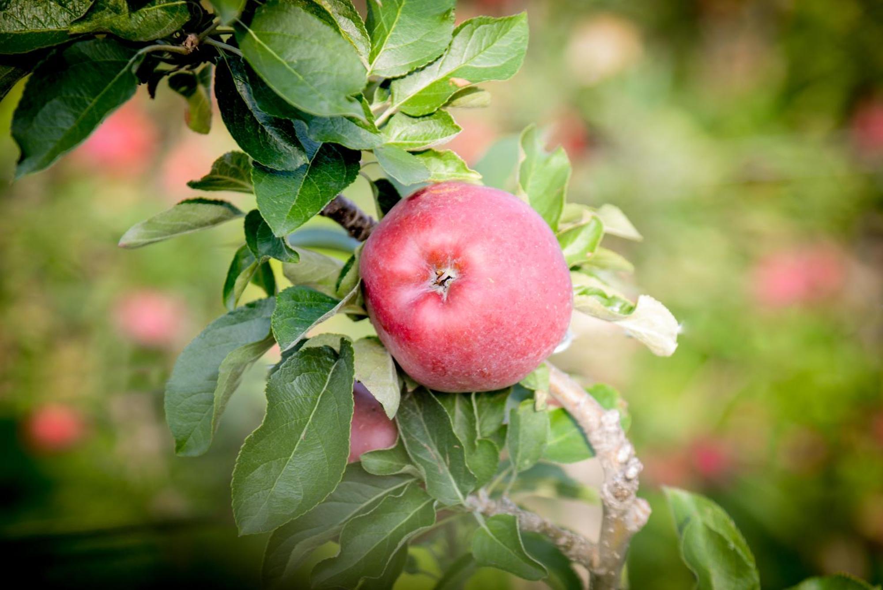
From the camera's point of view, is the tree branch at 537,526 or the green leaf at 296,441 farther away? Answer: tree branch
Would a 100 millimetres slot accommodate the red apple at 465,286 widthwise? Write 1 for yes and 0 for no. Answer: 1
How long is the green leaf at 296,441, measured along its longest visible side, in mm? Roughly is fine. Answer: 72
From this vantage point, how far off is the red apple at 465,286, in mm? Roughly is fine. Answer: 266
